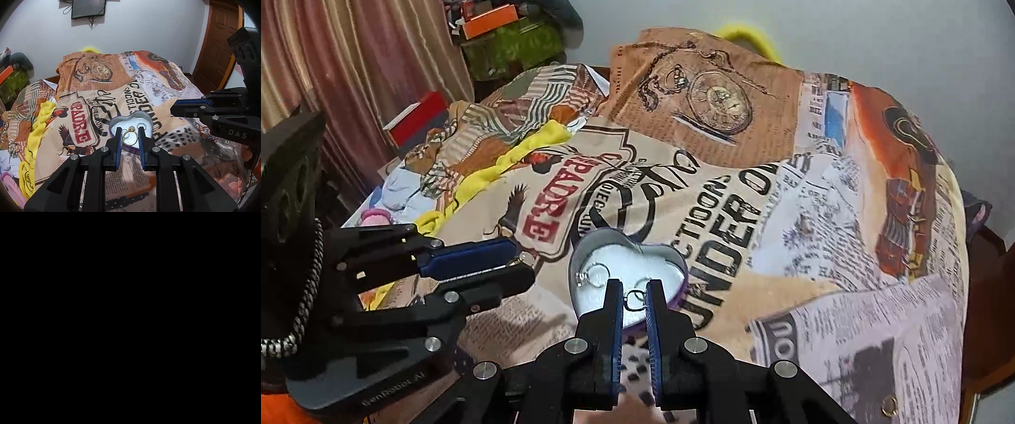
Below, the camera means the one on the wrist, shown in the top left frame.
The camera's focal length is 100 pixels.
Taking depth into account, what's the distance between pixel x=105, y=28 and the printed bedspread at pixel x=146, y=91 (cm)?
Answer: 115.3 cm
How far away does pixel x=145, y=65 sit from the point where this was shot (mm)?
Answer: 636 mm
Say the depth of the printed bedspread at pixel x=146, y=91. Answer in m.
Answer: 0.357 m
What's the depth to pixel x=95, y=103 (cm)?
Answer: 32.2 cm
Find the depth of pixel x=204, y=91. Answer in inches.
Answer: 64.9 in
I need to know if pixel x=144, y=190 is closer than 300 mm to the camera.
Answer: yep
